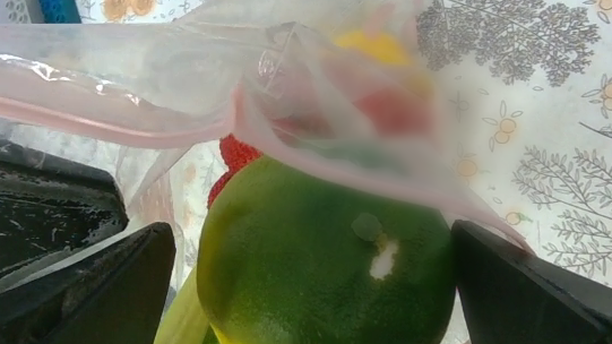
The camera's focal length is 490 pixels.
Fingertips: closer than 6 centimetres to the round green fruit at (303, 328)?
Yes.
